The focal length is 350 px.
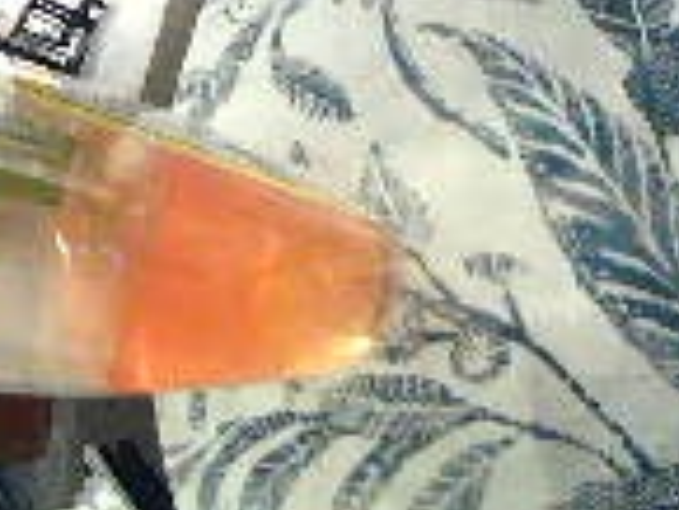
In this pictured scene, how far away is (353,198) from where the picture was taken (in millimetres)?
101

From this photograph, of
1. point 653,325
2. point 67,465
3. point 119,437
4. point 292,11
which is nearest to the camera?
point 653,325

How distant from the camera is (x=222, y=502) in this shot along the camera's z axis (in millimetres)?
109

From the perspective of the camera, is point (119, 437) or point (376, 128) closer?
point (376, 128)

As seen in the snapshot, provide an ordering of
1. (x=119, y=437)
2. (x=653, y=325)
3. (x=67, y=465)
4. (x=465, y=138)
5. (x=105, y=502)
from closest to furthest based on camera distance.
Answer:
(x=653, y=325)
(x=465, y=138)
(x=105, y=502)
(x=119, y=437)
(x=67, y=465)

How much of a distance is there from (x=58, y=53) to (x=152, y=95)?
215.1 cm

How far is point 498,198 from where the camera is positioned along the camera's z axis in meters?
0.08

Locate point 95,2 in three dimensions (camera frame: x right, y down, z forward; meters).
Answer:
(-2.494, -2.630, 2.666)

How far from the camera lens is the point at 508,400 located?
7.2cm

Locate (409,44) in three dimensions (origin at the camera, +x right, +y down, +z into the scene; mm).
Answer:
(22, -66, 99)

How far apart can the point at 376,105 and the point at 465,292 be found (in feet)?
0.20

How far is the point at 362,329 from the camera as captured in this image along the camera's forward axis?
79 millimetres

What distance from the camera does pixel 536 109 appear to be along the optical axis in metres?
0.08

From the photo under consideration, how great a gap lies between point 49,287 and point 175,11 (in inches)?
89.81

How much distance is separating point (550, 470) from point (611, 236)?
5.5cm

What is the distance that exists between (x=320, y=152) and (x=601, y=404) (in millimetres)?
103

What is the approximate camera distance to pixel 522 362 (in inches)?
2.85

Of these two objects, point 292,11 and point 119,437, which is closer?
point 292,11

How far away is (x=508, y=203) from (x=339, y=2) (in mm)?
99

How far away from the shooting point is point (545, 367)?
7.0 cm

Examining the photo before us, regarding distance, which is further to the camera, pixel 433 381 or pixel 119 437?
pixel 119 437

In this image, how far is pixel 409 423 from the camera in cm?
8.3

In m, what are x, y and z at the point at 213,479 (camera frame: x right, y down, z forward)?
(-0.048, 0.084, 0.113)
